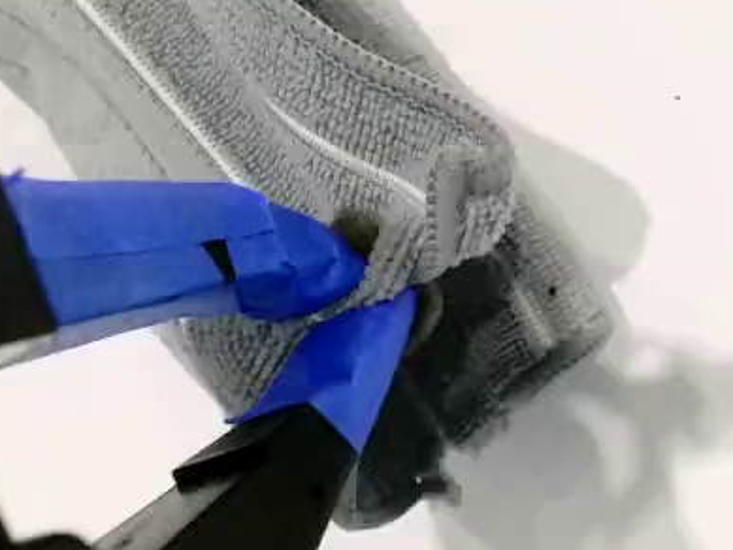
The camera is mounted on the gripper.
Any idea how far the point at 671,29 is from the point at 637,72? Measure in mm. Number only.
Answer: 10
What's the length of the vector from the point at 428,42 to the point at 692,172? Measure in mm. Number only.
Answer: 60
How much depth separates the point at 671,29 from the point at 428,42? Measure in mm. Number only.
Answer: 27
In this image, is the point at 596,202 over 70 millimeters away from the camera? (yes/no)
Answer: Yes.
